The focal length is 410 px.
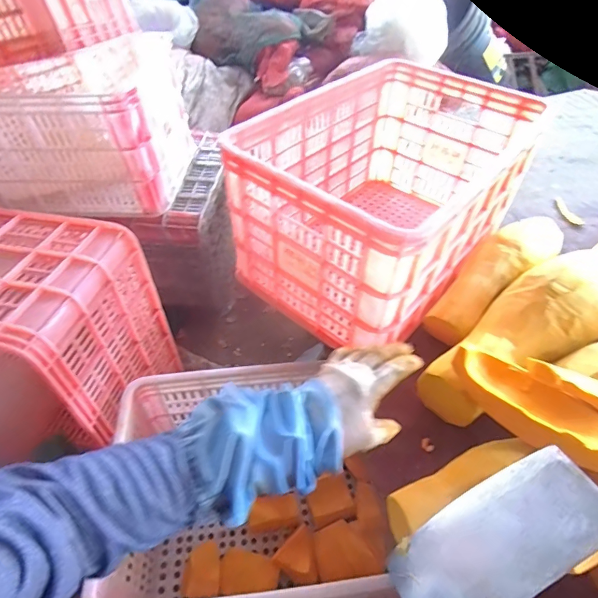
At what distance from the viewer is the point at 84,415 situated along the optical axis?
0.669 m

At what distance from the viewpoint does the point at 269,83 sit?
170.1cm

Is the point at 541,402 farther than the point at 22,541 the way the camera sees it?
Yes

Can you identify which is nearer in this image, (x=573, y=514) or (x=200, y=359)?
(x=573, y=514)

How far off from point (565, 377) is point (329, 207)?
1.198 feet

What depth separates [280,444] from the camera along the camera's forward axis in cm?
37.5

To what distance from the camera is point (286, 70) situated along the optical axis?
168.1 centimetres

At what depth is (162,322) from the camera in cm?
89.9

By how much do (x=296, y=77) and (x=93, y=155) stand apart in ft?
3.655

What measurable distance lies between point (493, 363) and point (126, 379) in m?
0.637

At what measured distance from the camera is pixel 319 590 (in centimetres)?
53.9

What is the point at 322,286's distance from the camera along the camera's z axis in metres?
0.631

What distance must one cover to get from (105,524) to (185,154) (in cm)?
100.2

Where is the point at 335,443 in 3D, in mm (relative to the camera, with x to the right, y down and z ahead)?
(35, 140, 394)

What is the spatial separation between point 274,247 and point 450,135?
495mm

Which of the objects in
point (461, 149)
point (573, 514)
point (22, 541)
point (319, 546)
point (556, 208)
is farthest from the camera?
point (556, 208)

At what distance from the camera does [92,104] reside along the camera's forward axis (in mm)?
787

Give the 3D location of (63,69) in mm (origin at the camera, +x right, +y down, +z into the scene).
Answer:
(-595, -581, 1035)

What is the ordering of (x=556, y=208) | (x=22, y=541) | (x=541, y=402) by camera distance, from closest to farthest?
(x=22, y=541) → (x=541, y=402) → (x=556, y=208)

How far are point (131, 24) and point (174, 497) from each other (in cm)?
105.1

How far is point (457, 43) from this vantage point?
5.665ft

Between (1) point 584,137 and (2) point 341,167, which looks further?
(1) point 584,137

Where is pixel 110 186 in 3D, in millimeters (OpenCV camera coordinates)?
(-440, -263, 952)
